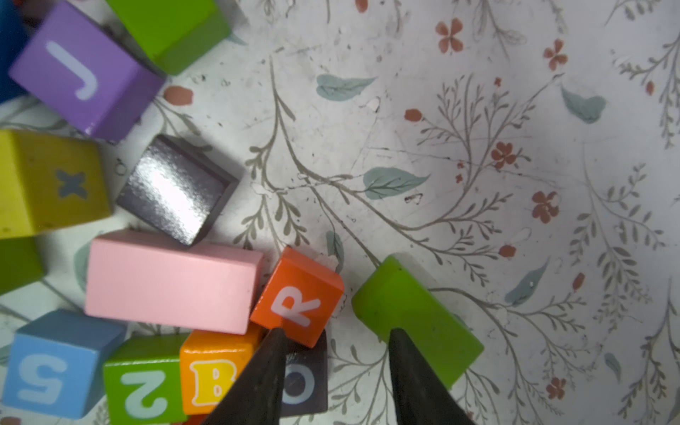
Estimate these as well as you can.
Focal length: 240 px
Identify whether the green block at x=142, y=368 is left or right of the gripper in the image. Left.
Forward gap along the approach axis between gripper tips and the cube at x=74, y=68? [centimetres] Approximately 2.8 centimeters.
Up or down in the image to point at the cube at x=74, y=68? Up.
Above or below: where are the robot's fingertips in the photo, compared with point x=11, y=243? Below.
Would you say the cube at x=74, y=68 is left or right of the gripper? Left.
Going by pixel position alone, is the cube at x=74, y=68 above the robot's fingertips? Yes.
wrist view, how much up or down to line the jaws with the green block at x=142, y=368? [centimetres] 0.8 centimeters down.
